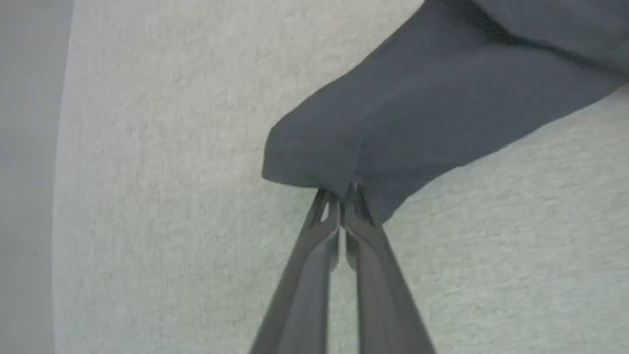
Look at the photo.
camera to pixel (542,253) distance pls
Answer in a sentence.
I'd say 14.8 centimetres.
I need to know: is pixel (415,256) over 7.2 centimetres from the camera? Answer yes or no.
yes
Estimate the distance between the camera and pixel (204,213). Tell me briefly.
Looks like 19.1 centimetres.
